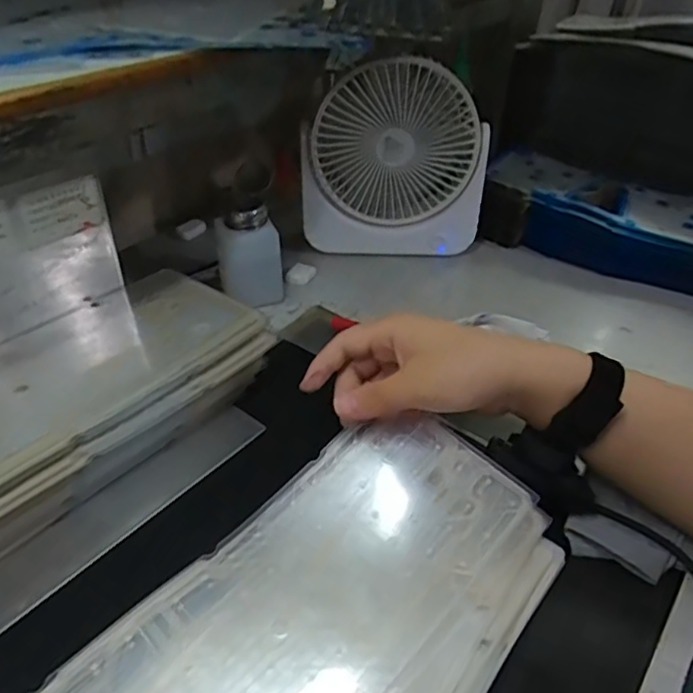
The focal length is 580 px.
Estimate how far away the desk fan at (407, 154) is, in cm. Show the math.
Endpoints: (396, 56), (394, 255)
Actual span ≈ 20.6 cm
Span in pixels = √((396 − 394)² + (255 − 56)²) = 199 px
Distance from the camera = focal length × actual span / span in pixels = 580 × 20.6 / 199 = 60.0 cm
